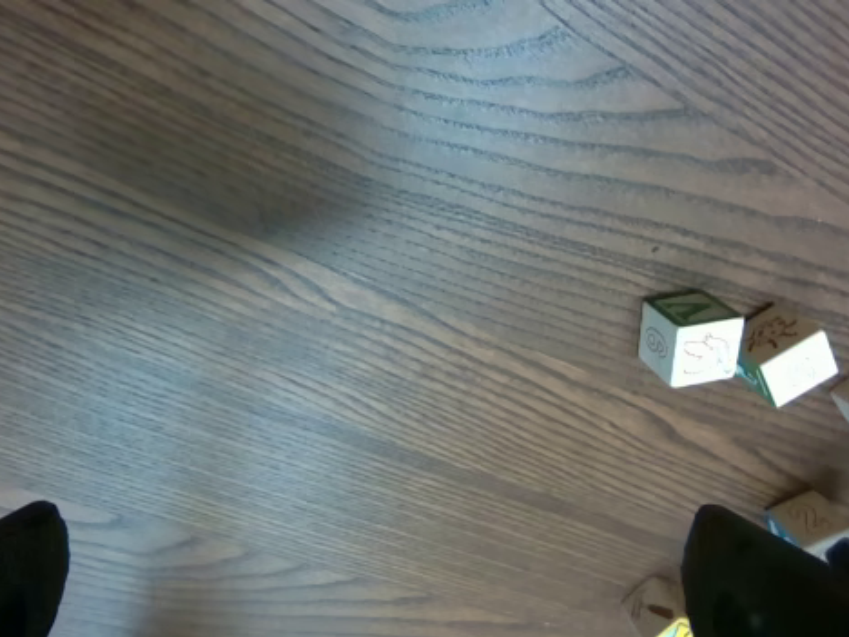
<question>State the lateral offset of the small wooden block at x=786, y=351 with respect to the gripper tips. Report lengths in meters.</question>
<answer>Right 0.185 m</answer>
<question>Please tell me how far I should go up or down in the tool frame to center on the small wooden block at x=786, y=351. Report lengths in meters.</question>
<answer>Down 0.050 m</answer>
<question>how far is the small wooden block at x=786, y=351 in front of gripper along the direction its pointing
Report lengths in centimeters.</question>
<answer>15.6 cm</answer>
